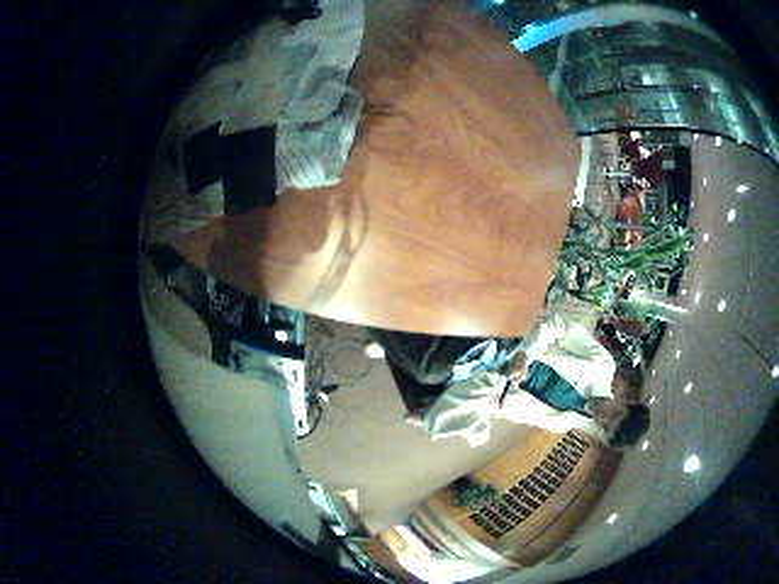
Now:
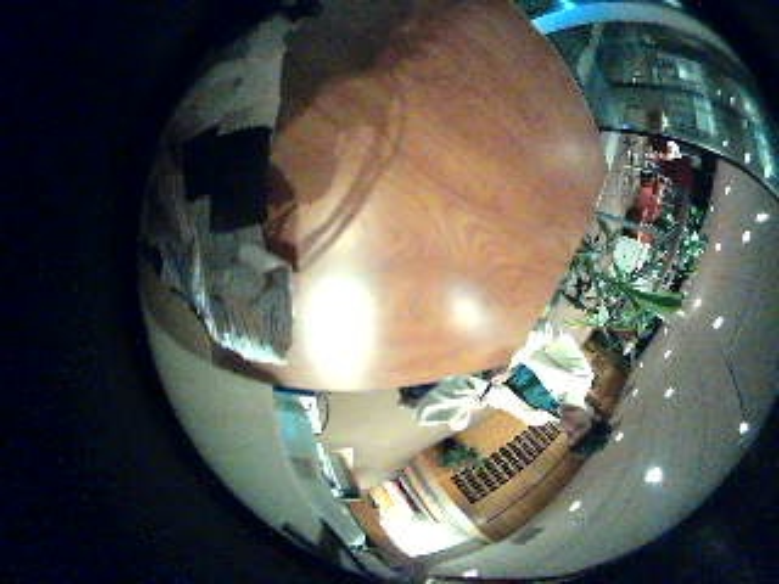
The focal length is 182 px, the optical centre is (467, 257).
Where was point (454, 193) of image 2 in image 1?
[469, 119]
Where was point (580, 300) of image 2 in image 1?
[583, 291]
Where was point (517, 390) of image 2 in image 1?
[537, 394]
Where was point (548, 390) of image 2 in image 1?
[572, 384]
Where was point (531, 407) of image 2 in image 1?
[556, 410]
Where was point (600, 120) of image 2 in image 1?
[571, 126]
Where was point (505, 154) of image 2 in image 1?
[500, 106]
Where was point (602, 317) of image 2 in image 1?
[610, 300]
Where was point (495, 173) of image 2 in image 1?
[495, 116]
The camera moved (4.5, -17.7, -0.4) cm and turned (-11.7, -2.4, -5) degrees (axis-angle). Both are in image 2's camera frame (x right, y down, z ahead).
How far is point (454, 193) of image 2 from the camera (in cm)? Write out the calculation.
Match in image 1: (469, 119)
Lens distortion: too large to triangulate
Estimated depth ≈ 18.6 cm
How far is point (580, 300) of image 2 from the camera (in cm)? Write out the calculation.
Match in image 1: (583, 291)
Lens distortion: too large to triangulate
Estimated depth ≈ 90.7 cm
